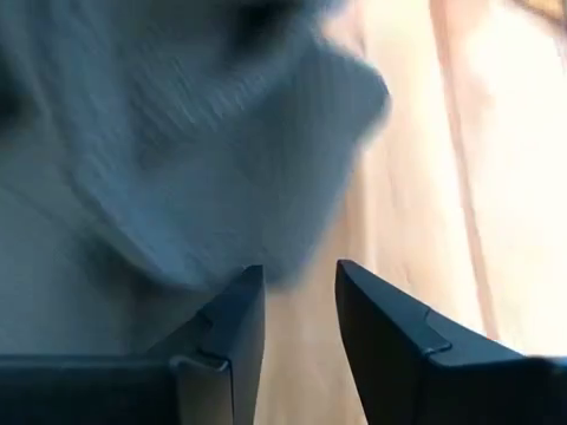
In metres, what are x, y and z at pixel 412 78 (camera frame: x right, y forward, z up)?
(0.075, 0.226, 0.078)

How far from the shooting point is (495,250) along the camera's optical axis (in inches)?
7.16

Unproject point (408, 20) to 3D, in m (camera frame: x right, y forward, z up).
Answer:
(0.080, 0.250, 0.123)

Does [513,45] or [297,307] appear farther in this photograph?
[513,45]

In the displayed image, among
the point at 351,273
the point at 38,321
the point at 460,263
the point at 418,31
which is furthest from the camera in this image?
the point at 418,31

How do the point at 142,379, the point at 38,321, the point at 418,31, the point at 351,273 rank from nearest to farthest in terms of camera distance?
1. the point at 142,379
2. the point at 351,273
3. the point at 38,321
4. the point at 418,31

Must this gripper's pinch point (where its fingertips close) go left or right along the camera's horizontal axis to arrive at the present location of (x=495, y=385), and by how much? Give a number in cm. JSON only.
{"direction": "right", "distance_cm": 2.1}

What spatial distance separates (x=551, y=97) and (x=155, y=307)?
25.6 centimetres

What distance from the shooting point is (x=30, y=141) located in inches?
6.04

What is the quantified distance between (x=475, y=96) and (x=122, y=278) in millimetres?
215

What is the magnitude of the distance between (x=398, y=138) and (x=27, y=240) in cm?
17.7

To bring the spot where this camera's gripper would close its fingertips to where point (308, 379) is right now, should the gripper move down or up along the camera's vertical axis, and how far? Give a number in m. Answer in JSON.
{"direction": "down", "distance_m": 0.042}

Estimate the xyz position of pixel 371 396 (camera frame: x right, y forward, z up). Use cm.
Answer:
(1.9, 8.1, -3.9)

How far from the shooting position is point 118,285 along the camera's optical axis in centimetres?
14.3

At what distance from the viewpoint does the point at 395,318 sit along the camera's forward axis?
73 millimetres

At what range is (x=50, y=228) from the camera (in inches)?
5.77

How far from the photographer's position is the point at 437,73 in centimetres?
23.2

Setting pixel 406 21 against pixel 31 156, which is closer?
pixel 31 156

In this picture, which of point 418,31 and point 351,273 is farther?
point 418,31

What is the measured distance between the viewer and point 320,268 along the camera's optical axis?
16.2 centimetres

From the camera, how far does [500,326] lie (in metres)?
0.165

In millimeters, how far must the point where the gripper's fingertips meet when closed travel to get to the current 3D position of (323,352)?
51

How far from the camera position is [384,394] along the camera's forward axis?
75 millimetres

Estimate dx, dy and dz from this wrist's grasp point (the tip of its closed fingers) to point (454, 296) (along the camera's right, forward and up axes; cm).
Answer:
(6.9, 5.8, -1.6)

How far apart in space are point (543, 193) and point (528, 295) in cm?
6.1

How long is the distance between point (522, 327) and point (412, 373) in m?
0.132

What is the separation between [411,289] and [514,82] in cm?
16.2
